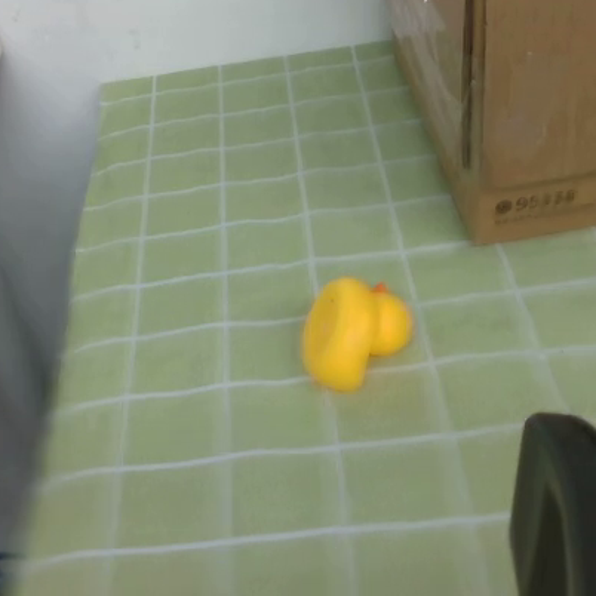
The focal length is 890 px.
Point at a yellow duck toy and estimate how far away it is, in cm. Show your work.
Position in the image: (356, 322)
Endpoints: (308, 372), (388, 292)
Apparent span = sqrt((388 - 308)^2 + (372 - 292)^2) = 113 px
Actual span: about 5.3 cm
Distance from the camera = focal length * actual span / apparent span = 890 * 5.3 / 113 = 41.7 cm
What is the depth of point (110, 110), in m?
0.637
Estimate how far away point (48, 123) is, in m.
0.685
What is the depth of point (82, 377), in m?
0.439
